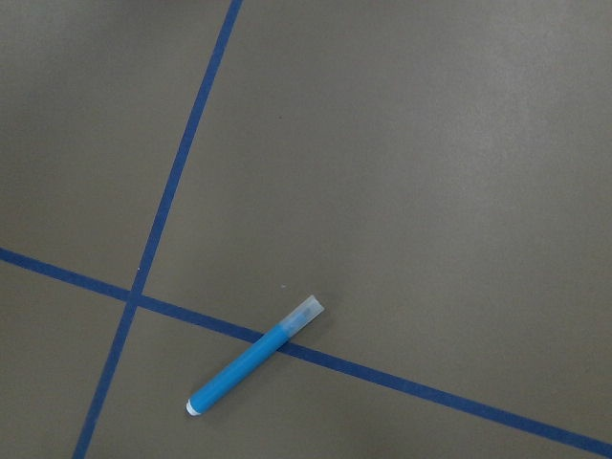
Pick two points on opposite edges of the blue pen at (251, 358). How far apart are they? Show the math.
Physical size ≈ 13.2 cm
Endpoints: (188, 412), (318, 302)
Apparent size = √((318 - 188)² + (412 - 302)²) = 170 px
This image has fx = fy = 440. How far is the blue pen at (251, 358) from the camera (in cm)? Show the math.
Depth = focal length · physical size / apparent size = 440 · 13.2 / 170 = 34.2 cm
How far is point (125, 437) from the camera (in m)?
0.355
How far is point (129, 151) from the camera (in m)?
0.393
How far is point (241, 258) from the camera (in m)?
0.370
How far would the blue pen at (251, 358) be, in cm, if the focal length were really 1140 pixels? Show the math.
Depth = focal length · physical size / apparent size = 1140 · 13.2 / 170 = 88.5 cm
